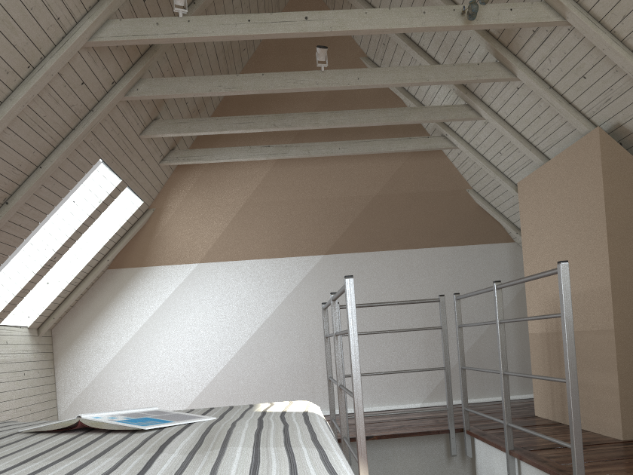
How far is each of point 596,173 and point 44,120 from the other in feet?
8.58

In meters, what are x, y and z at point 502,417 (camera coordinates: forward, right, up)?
(4.25, 1.23, -1.18)

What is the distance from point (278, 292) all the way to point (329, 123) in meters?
1.71

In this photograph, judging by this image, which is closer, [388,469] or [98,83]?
[98,83]

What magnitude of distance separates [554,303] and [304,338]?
6.92 feet

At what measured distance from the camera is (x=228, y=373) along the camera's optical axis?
17.2 ft

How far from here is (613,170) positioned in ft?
10.8

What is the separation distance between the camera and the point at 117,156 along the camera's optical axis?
3.98m

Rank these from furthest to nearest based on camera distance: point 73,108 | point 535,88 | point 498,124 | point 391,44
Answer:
point 391,44
point 498,124
point 535,88
point 73,108

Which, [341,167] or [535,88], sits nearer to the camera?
[535,88]

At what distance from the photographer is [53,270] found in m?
4.82

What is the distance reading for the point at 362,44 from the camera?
4649 mm

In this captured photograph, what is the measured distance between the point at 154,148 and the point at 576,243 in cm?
263

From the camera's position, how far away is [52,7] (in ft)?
8.52

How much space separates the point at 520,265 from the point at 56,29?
3.98m

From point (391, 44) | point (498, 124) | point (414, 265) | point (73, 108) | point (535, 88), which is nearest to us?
point (73, 108)

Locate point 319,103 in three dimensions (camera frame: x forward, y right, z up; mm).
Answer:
(4858, 26, 925)

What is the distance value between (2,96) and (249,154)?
211 centimetres

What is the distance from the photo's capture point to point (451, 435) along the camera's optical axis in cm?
389

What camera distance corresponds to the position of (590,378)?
343 cm

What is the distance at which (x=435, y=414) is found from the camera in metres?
4.71

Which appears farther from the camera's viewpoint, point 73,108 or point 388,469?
point 388,469

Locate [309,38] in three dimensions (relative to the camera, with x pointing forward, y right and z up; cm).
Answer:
(466, -4, 130)
